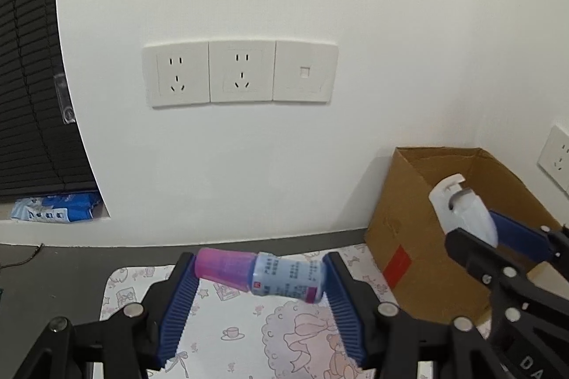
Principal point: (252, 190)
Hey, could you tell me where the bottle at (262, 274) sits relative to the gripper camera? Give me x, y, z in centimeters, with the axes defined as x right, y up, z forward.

(0.1, -3.4, 10.2)

